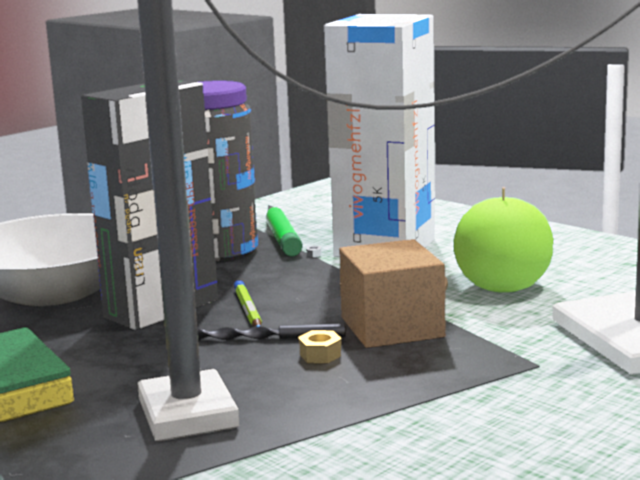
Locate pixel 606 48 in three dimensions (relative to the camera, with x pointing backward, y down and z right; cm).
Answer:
(-205.9, -34.4, 51.5)

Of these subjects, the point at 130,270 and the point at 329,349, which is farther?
the point at 130,270

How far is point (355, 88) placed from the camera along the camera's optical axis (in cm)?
96.9

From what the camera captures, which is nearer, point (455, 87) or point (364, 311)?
point (364, 311)

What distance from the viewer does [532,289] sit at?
92.3 centimetres

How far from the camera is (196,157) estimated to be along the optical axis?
880 mm

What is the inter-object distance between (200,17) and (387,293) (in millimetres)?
1793

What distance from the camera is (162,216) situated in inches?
26.63

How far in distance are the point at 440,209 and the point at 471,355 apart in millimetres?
379

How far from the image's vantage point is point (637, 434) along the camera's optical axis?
67.8cm

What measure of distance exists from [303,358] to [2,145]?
5059mm

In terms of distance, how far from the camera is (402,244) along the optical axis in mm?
859

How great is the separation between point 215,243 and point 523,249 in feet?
0.92

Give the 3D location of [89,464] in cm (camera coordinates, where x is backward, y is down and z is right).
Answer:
(-66.6, 13.0, -13.4)

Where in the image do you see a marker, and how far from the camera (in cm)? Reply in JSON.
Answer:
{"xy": [283, 231], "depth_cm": 103.8}

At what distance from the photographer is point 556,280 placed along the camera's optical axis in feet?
3.09

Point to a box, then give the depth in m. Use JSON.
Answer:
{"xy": [392, 292], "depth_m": 0.808}

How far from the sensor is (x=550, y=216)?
159.57 inches

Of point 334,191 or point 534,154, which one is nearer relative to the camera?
point 334,191
